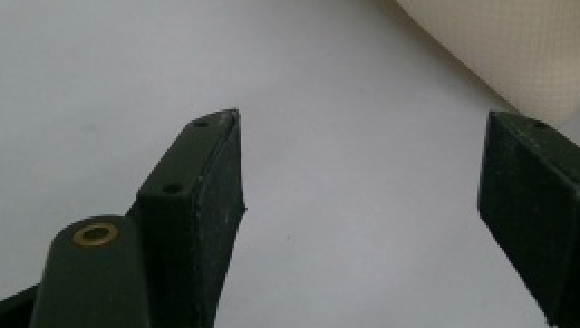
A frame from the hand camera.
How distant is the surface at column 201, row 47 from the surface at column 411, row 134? 9.8 cm
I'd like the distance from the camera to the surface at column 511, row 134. 9.0 cm
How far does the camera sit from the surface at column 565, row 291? 7.5 cm
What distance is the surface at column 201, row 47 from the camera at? 20.1 cm
